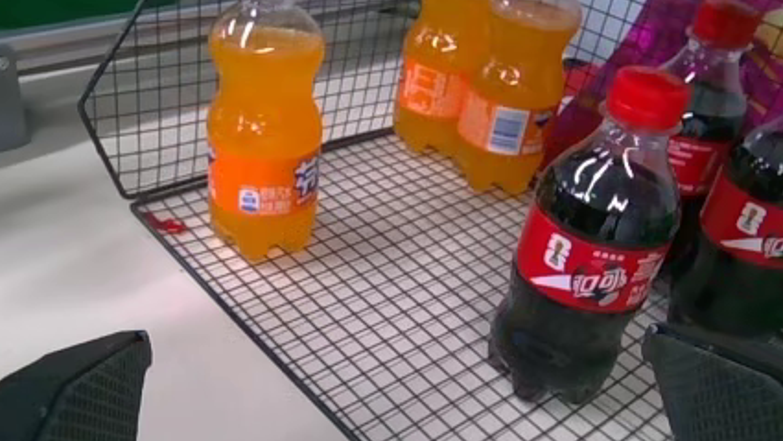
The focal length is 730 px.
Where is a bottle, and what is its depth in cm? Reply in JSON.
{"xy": [260, 109], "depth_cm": 36.1}
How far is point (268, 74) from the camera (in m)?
0.352
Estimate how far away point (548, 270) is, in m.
0.307
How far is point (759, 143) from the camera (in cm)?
33.5
